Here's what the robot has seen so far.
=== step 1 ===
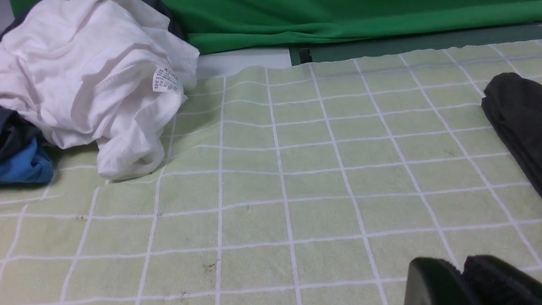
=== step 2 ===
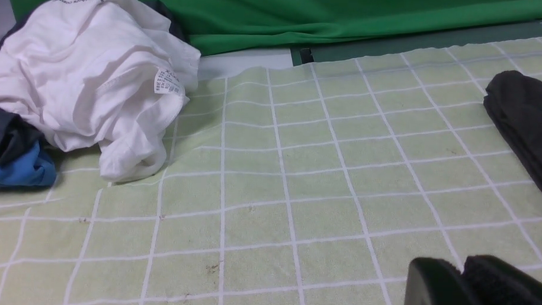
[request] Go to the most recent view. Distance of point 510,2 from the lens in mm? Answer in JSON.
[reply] {"answer_mm": 628}
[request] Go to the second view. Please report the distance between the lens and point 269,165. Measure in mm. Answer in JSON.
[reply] {"answer_mm": 426}
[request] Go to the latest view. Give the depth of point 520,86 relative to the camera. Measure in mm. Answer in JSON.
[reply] {"answer_mm": 447}
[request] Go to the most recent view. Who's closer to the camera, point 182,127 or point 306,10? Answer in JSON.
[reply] {"answer": "point 182,127"}
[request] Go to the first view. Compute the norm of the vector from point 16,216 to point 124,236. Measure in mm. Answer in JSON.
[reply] {"answer_mm": 92}
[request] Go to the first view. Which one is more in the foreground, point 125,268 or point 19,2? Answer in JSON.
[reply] {"answer": "point 125,268"}
